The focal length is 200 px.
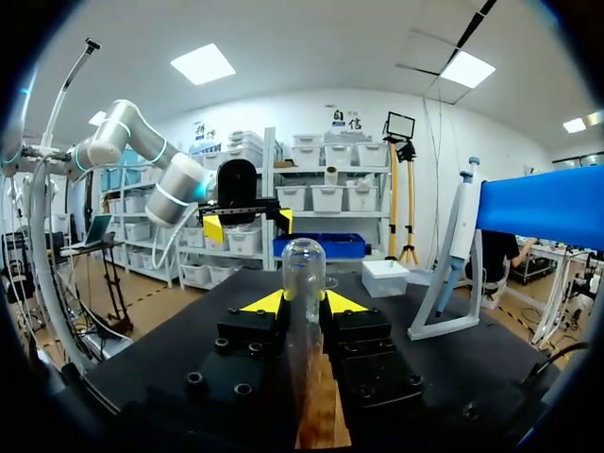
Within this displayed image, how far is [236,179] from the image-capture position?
31.2 cm

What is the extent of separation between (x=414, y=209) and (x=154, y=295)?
10.906 ft

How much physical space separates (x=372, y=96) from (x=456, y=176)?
62.22 inches

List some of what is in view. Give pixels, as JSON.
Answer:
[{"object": "clear test tube", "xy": [303, 273]}, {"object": "rack", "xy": [316, 415]}]

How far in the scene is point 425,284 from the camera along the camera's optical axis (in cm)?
45.4

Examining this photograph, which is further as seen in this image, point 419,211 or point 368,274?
point 419,211

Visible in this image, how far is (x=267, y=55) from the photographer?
5.142 feet

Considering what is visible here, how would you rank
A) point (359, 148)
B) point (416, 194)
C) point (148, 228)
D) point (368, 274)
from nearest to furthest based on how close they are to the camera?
point (368, 274) → point (359, 148) → point (416, 194) → point (148, 228)

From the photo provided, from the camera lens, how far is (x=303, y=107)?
2.315 m

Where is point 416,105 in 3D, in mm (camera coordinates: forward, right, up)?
(2128, 1548, 1613)

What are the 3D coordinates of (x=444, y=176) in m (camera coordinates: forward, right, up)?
(2.126, 1.823, 0.588)

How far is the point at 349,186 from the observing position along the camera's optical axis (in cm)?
175.4

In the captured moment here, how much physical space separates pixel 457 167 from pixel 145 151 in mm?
3120

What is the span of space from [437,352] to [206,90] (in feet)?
10.417

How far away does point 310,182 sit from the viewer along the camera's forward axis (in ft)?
7.316

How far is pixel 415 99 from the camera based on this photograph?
6.964 feet

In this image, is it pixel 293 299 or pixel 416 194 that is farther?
pixel 416 194

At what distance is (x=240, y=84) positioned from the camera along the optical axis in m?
2.083
